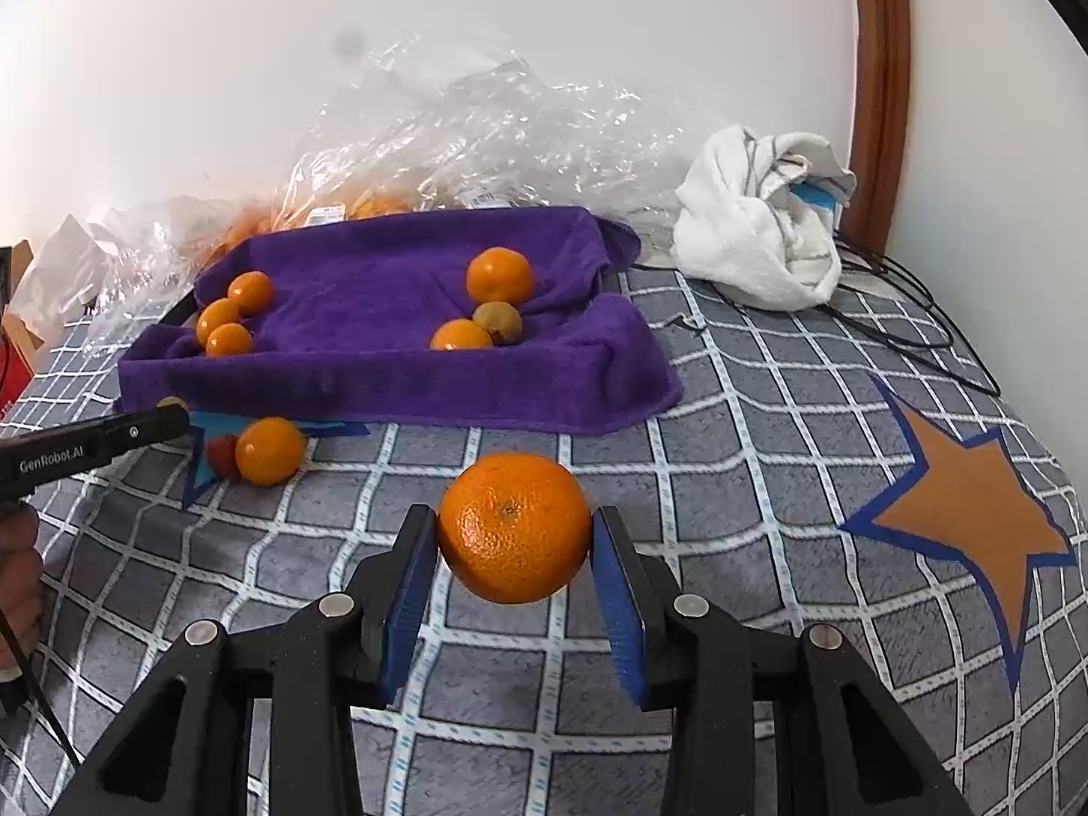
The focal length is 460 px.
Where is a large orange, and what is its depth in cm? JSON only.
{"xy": [514, 521], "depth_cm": 10.7}
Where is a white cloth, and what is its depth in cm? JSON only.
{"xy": [743, 234], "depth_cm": 25.9}
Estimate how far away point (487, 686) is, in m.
0.127
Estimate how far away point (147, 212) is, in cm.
37.7
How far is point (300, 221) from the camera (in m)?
0.441
